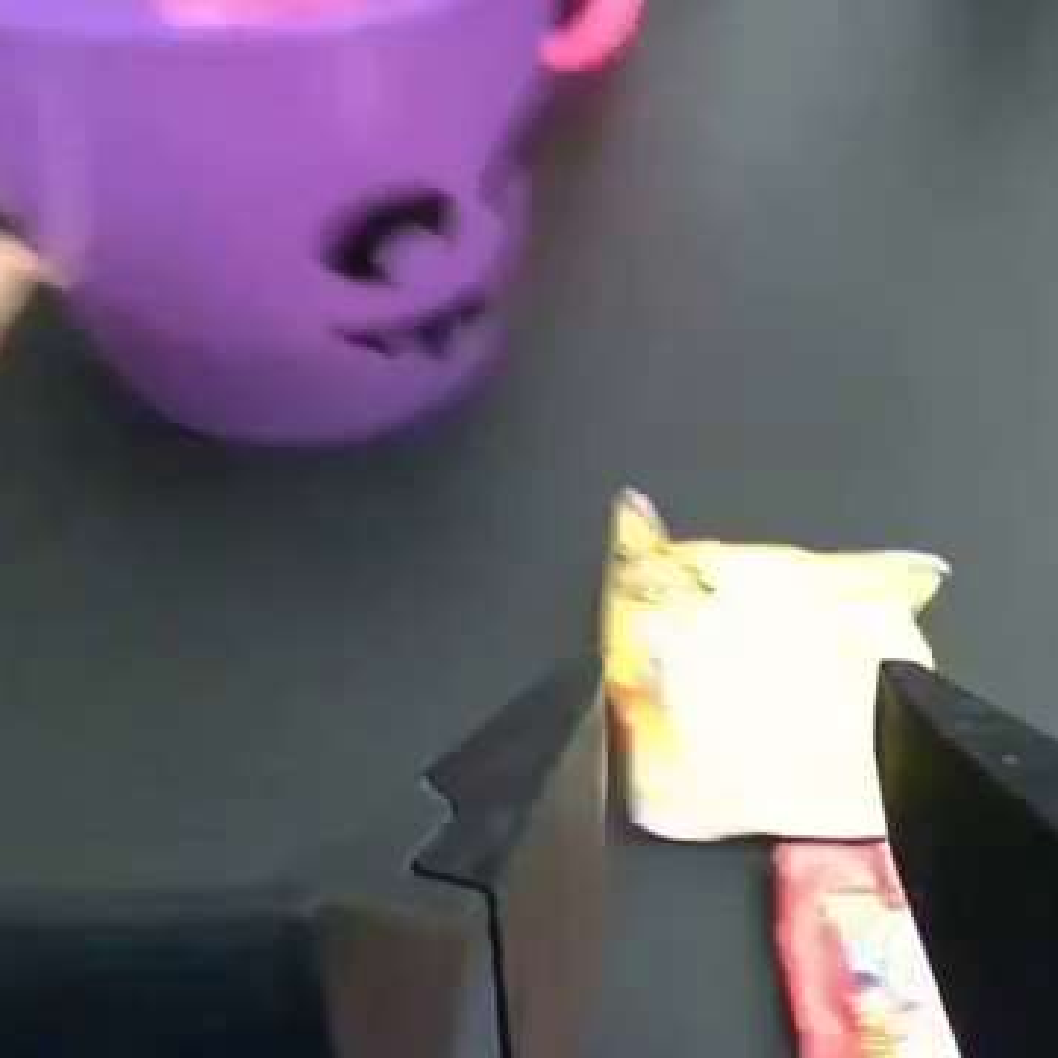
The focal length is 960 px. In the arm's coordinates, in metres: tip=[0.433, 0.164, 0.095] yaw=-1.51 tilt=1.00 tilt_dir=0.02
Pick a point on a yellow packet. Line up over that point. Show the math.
Yellow packet: at (768, 683)
Where the gripper would land: (680, 917)
Error right in the picture ≈ 0.018 m
Error up in the picture ≈ 0.045 m
Picture right, in the arm's axes = (cos(yaw), sin(yaw)) = (cos(-1.51), sin(-1.51)) = (0.061, -0.998)
Picture up, in the arm's axes = (-sin(yaw), cos(yaw)) = (0.998, 0.061)
Move = error right · picture right + error up · picture up = 0.018 · (0.061, -0.998) + 0.045 · (0.998, 0.061) = (0.046, -0.015) m
New position = tip + move = (0.433, 0.164) + (0.046, -0.015) = (0.479, 0.149) m
Length of the move = √(0.046² + (-0.015)²) = 0.048 m
Already lined up (within 0.02 m)? 0.048 ≥ 0.02, so no
